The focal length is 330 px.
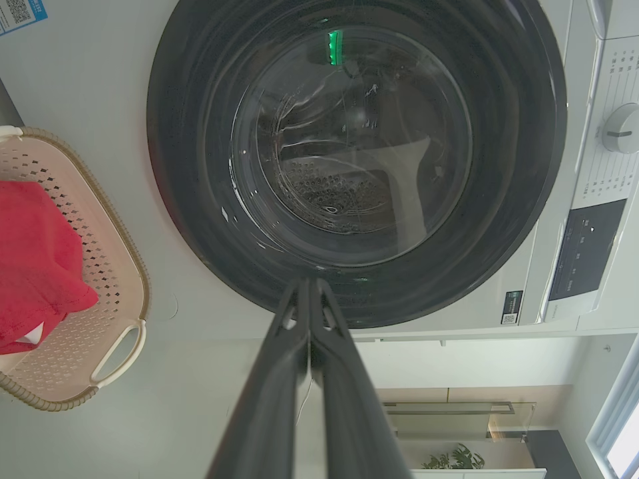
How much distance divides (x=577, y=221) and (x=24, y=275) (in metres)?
0.582

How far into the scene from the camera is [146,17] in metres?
0.283

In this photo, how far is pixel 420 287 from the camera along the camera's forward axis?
0.385 metres

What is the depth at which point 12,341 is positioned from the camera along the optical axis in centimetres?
34.1

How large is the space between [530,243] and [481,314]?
0.368ft

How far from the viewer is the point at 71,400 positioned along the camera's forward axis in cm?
32.1

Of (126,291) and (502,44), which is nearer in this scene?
(502,44)

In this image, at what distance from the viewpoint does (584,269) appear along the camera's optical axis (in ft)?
1.264

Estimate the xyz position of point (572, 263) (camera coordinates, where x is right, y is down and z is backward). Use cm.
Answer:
(29.5, 2.8, -38.0)

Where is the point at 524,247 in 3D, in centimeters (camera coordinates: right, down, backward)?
(23.3, 0.9, -37.4)

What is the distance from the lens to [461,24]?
0.288 meters

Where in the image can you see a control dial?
(630, 127)

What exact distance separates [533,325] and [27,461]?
68.9 centimetres

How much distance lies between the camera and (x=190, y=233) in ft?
1.256

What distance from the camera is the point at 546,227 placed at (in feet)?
1.176

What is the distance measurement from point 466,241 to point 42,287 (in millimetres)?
468
